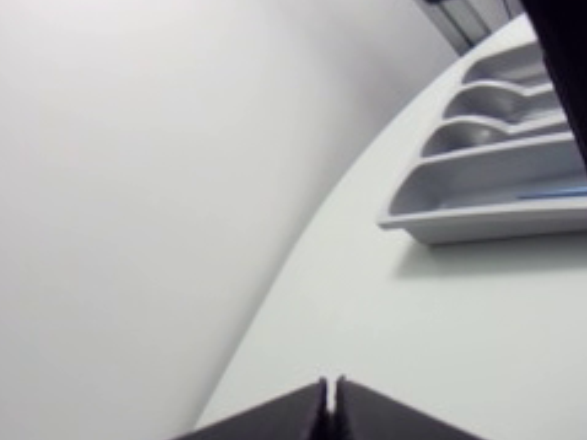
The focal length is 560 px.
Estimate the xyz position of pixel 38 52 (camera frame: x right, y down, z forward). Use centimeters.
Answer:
(-35.1, -23.1, 68.4)

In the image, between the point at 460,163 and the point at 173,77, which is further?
the point at 173,77

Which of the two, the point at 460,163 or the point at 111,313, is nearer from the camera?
the point at 460,163

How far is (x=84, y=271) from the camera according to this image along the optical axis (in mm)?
672

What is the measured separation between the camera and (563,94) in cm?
15.7

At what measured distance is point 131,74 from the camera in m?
0.763

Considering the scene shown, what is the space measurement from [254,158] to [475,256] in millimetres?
441

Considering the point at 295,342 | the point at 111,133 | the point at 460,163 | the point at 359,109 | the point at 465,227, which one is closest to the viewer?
the point at 465,227

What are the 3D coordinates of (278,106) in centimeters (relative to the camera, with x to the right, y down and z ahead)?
(-2.5, -18.7, 91.0)

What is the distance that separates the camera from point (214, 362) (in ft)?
2.462

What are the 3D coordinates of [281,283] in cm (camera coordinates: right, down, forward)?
(-1.8, 9.1, 79.0)

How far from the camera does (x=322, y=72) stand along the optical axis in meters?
0.985

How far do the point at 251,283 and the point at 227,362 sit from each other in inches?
4.81

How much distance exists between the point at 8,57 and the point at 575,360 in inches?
28.84

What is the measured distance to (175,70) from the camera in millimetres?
809

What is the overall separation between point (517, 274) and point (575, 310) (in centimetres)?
8.2

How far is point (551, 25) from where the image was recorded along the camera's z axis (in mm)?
152

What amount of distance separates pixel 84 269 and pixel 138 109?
0.239 metres

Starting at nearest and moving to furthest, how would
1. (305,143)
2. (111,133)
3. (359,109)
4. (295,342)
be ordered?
(295,342), (111,133), (305,143), (359,109)

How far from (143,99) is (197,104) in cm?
8.8

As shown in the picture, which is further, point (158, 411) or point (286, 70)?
point (286, 70)

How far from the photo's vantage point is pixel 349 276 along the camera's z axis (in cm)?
66.1

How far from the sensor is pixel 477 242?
52.2 centimetres
